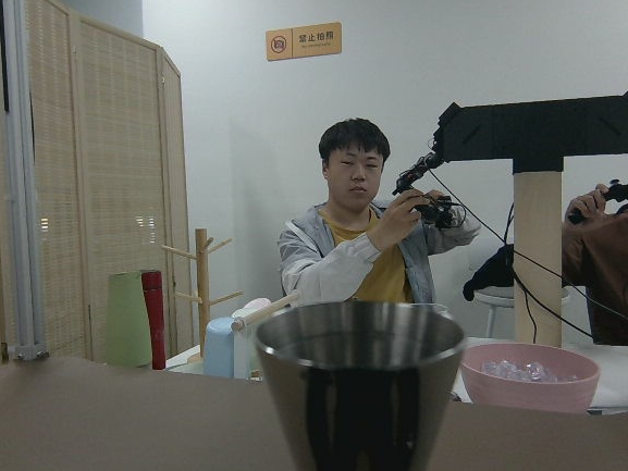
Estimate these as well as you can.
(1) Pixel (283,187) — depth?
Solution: About 2.63 meters.
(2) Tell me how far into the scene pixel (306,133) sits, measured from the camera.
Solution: Roughly 2.58 meters.
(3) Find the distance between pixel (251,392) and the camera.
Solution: About 0.63 meters.
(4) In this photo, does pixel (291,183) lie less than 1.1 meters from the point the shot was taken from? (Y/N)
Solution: N
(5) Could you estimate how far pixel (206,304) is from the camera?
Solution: The camera is 1.08 meters from pixel (206,304).
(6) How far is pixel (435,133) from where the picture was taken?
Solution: Approximately 1.18 meters.
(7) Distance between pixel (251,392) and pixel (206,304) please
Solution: roughly 0.47 meters
